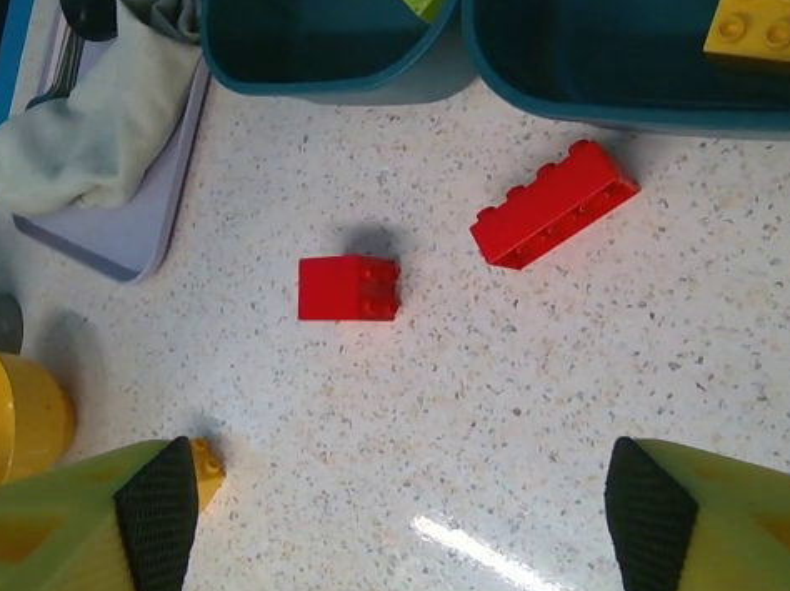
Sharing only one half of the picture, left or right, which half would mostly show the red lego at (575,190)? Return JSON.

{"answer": "right"}

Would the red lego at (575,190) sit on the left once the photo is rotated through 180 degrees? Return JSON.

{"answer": "yes"}

